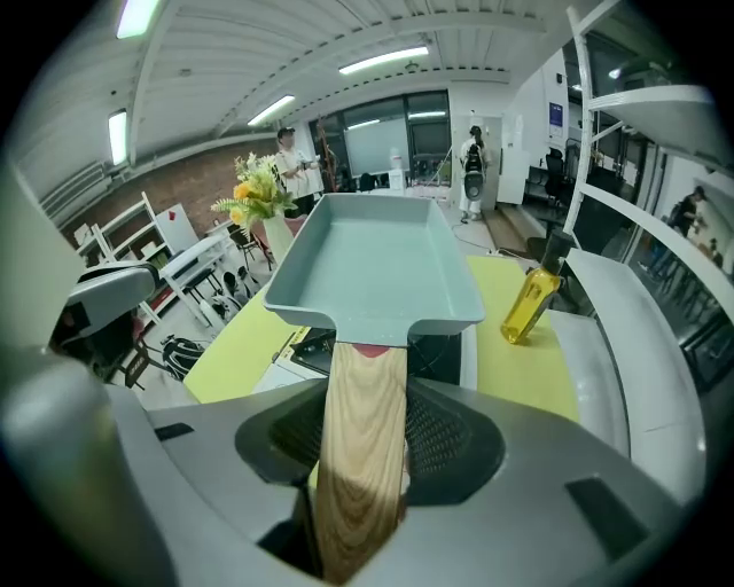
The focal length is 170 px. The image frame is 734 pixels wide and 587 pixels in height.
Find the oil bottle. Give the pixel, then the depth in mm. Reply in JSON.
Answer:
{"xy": [530, 300], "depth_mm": 230}

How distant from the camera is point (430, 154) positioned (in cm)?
309.1

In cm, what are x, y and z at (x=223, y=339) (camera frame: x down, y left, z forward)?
(12.4, 38.3, 36.8)

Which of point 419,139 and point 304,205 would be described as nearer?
point 304,205

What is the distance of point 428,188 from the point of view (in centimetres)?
336.1

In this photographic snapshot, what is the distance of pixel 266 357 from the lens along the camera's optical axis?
0.320m

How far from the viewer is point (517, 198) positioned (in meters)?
2.435

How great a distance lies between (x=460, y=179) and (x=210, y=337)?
4637 mm

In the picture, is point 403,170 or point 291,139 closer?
point 291,139

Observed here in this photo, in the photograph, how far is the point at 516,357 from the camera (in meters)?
0.242

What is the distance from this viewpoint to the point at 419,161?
10.759ft

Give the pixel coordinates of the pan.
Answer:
[373,258]

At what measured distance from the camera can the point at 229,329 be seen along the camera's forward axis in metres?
0.393

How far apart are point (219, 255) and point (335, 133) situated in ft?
13.577

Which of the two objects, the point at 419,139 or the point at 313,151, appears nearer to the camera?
the point at 419,139

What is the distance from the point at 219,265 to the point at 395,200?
9.123 feet

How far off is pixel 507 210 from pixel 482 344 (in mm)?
3610

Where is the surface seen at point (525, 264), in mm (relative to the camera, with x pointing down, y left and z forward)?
(-321, -1761, 1543)

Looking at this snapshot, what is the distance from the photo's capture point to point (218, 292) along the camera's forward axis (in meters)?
1.340
